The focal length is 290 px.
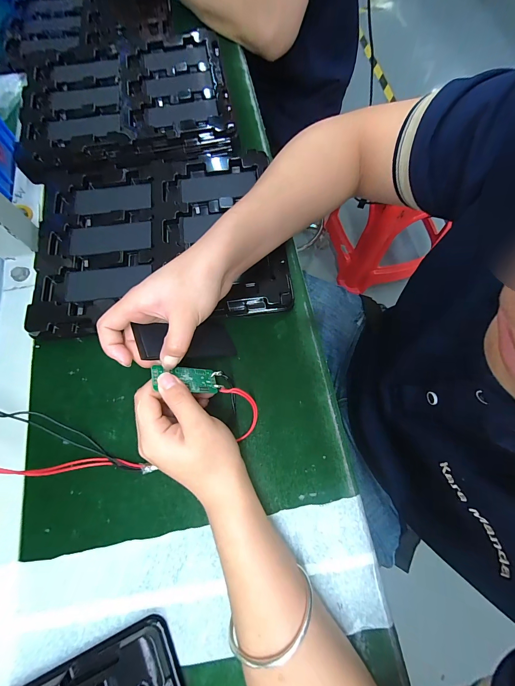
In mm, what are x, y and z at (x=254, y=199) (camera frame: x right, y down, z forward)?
(-3, -128, 254)

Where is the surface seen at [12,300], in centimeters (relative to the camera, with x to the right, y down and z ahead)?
(-27.4, -4.7, 32.0)

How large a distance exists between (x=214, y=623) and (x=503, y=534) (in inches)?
8.78

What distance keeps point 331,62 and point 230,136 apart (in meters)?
0.398

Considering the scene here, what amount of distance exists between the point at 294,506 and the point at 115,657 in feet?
0.555

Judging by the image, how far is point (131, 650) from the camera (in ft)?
0.701

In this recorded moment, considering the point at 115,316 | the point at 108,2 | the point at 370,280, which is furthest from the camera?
the point at 370,280

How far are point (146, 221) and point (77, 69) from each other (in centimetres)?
28.0

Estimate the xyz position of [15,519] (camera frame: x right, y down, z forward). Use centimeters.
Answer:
(-21.7, 15.9, 25.7)

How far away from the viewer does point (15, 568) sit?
243mm

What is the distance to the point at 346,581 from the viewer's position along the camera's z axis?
0.768 ft

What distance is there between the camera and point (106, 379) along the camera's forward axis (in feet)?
0.965

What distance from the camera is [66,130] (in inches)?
14.35

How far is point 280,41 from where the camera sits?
456mm

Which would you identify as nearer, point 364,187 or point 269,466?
point 269,466

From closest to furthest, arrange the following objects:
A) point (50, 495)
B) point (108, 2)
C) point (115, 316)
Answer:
point (115, 316), point (50, 495), point (108, 2)

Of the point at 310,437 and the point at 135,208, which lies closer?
the point at 310,437

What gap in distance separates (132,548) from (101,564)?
0.028 m

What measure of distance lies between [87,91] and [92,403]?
0.423m

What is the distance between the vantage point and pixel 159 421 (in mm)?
210

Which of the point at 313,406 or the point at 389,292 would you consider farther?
the point at 389,292

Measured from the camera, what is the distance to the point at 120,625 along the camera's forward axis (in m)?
0.229

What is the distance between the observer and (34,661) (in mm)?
224
